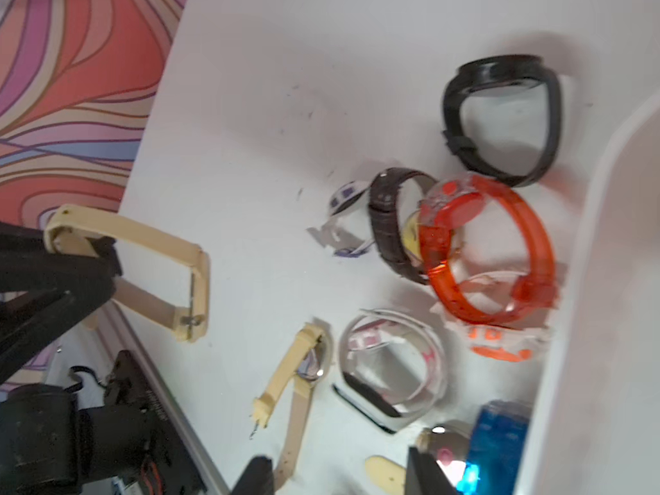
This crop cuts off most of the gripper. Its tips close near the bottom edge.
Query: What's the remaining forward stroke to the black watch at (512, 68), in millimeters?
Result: 171 mm.
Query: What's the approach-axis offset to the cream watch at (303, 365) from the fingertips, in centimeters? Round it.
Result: 19 cm.
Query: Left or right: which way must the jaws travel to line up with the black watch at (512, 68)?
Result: Right.
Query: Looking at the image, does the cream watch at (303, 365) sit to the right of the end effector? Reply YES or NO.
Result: NO.
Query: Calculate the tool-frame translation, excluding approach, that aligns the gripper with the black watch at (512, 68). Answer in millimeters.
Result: 84 mm to the right; 59 mm up.
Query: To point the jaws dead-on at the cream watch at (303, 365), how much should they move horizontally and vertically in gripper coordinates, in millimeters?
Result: 34 mm to the left; 145 mm down.
